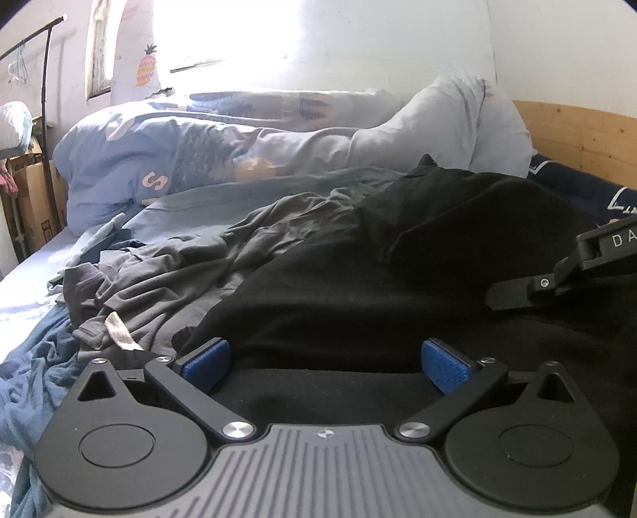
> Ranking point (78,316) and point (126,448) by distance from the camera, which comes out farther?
That's point (78,316).
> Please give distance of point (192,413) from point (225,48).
Straight line: 56.7 inches.
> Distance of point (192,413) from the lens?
I'd say 2.6 inches.
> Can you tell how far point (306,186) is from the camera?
22.8 inches, roughly.
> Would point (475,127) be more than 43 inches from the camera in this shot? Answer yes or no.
no
